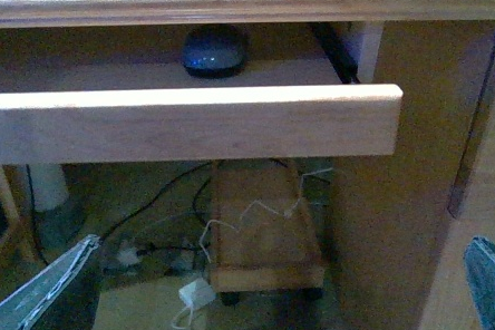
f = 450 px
fingers to the mouse at x=213, y=50 forward along the gripper's axis (inches) = 9.8
lateral correction for the mouse at x=213, y=50 = left
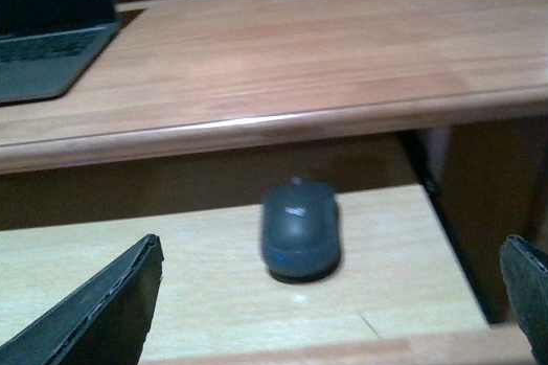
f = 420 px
fingers to the mouse at x=299, y=230 forward along the gripper's axis (inches) = 5.4
